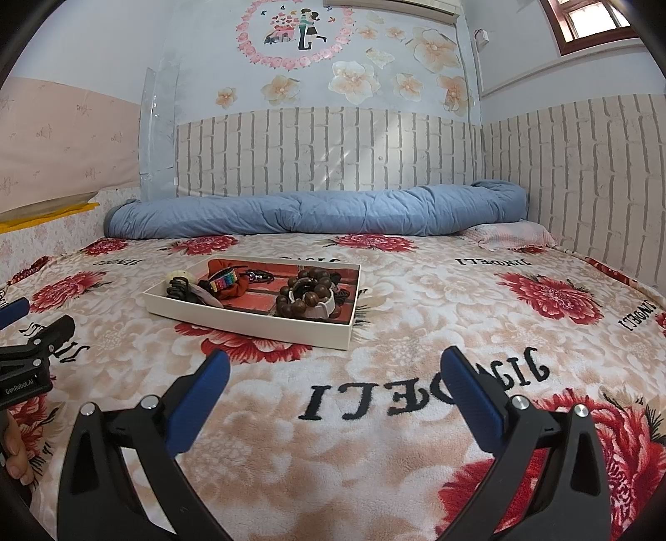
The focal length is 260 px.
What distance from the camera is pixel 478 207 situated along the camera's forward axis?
886mm

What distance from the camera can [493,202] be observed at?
873 mm

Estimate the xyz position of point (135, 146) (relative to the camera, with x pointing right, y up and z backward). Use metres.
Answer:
(-1.181, 0.753, -1.042)

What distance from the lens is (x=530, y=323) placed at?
317 mm

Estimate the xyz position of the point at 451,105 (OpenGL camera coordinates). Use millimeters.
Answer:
(699, 997, -1174)

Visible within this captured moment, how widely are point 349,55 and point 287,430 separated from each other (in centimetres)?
164.1

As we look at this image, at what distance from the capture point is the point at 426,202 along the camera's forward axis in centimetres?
95.4

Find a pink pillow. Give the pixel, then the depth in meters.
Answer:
(512, 233), 0.811 meters

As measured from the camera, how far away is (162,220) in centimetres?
90.5

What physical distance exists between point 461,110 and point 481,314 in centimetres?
143.8

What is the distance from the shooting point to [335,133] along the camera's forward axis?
1.235m

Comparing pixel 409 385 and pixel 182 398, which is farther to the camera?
pixel 409 385

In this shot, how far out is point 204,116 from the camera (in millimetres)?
1151

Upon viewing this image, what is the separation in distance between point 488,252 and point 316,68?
1.291m

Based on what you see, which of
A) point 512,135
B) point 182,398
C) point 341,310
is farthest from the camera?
point 512,135

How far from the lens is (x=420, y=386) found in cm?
22.8

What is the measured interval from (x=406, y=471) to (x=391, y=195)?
1023 millimetres

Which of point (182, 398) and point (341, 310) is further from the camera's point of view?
point (341, 310)
